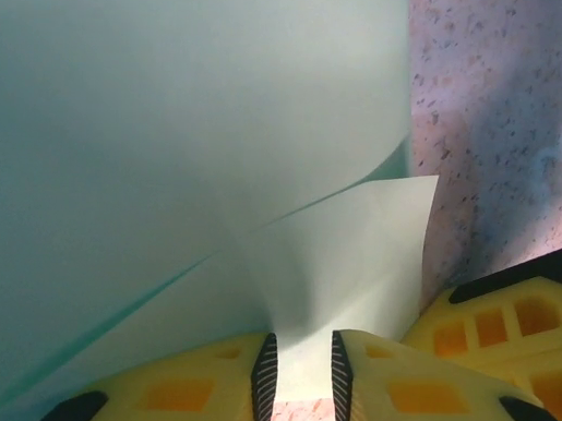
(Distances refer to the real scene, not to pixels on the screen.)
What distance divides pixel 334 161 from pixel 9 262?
0.189 feet

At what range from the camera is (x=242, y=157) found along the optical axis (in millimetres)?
74

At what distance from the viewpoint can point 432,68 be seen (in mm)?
93

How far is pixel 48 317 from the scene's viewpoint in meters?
0.065

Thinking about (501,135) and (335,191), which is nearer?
(335,191)

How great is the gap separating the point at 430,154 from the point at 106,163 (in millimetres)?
75

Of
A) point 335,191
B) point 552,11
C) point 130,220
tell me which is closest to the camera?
point 130,220

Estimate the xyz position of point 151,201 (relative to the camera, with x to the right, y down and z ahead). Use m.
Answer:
(-0.020, -0.002, 0.068)

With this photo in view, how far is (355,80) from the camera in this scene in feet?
0.268

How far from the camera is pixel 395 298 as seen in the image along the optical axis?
0.376 feet

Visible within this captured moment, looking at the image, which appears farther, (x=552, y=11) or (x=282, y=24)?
(x=552, y=11)

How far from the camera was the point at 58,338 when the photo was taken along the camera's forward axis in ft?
0.221

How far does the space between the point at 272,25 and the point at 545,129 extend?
10.8cm

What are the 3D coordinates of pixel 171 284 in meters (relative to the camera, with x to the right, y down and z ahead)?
(-0.019, 0.013, 0.075)

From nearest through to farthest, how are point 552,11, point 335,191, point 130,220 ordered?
point 130,220 → point 335,191 → point 552,11

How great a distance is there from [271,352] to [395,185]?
0.046 m

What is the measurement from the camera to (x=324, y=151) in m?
0.084

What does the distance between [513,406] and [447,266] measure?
72mm

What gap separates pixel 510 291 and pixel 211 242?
0.271ft

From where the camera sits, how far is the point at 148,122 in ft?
0.207

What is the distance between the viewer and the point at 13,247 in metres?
0.059

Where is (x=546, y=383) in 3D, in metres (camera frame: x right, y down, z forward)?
(0.059, 0.038, 0.093)

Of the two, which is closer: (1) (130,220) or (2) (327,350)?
(1) (130,220)
